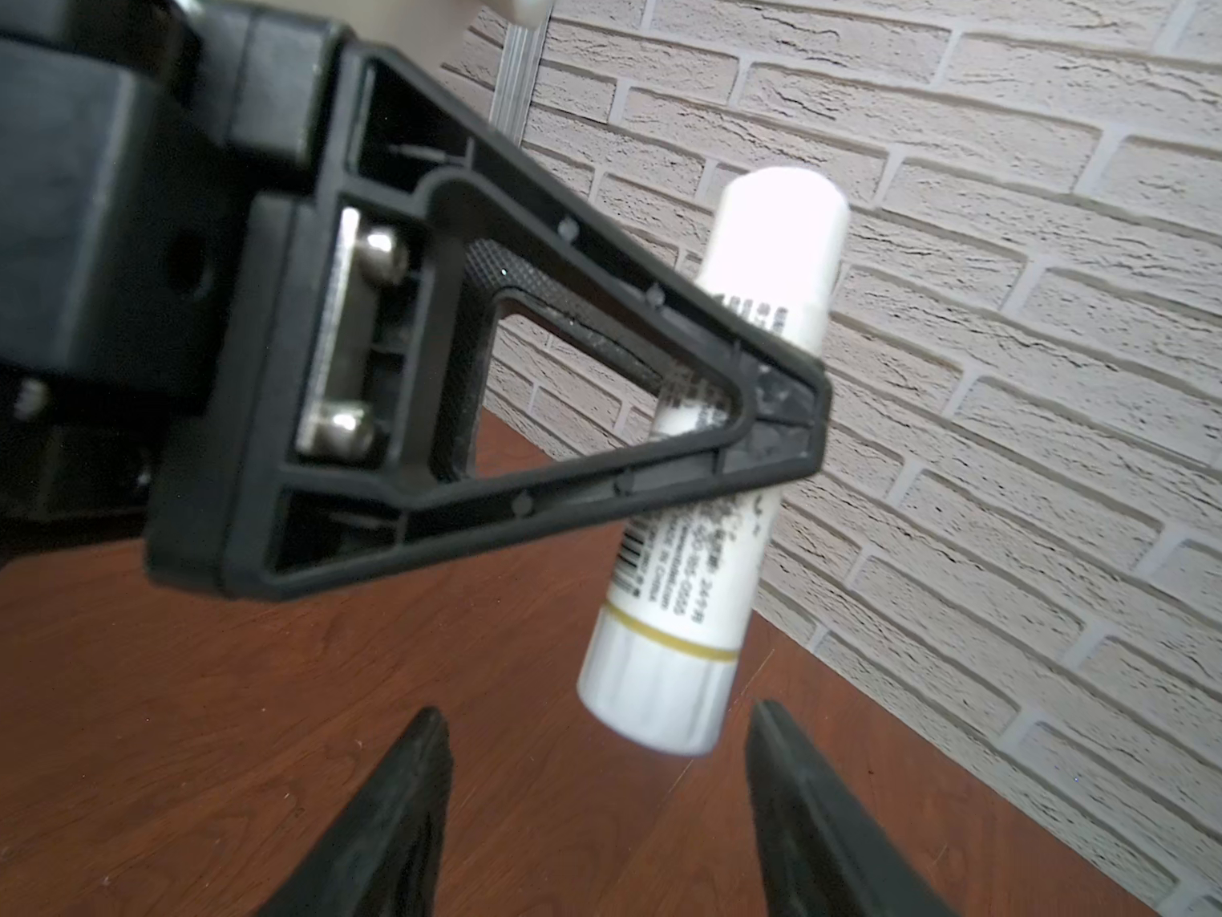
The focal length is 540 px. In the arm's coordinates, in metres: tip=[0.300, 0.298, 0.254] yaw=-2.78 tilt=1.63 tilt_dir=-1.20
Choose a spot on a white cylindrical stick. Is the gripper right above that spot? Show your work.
White cylindrical stick: at (697, 620)
Going straight down, the gripper lands at: (591, 732)
Error right in the picture ≈ 0.009 m
Error up in the picture ≈ 0.000 m
Picture right, in the arm's axes = (cos(yaw), sin(yaw)) = (cos(-2.78), sin(-2.78)) = (-0.935, -0.354)
Picture up, in the arm's axes = (-sin(yaw), cos(yaw)) = (0.354, -0.935)
Move = error right · picture right + error up · picture up = 0.009 · (-0.935, -0.354) + 0.000 · (0.354, -0.935) = (-0.008, -0.003) m
New position = tip + move = (0.300, 0.298) + (-0.008, -0.003) = (0.292, 0.295) m
Distance to move = √((-0.008)² + (-0.003)²) = 0.009 m
Lined up (within 0.02 m)? 0.009 < 0.02, so yes
